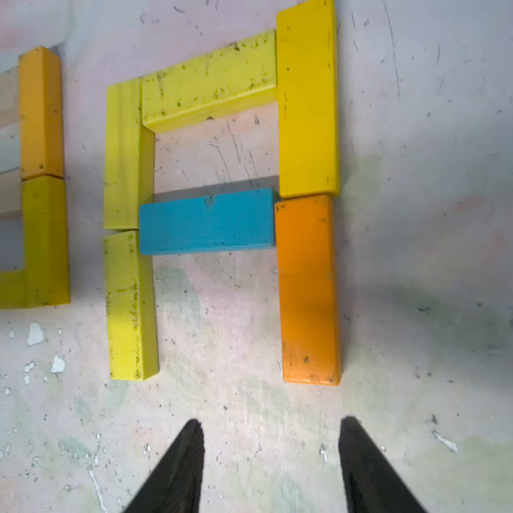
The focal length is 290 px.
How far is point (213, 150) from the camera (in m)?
0.186
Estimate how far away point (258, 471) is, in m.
0.171
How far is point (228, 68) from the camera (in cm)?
16.7
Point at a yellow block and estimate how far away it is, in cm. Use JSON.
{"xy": [222, 82], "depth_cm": 16.8}
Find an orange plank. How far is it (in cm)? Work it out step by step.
Position in the image: (304, 223)
Edge pixels: (279, 292), (335, 289)
Apparent size = sqrt((335 - 279)^2 + (292 - 289)^2) = 56 px
Actual size: about 2.9 cm
Depth = focal length * actual size / apparent size = 290 * 2.9 / 56 = 15.0 cm
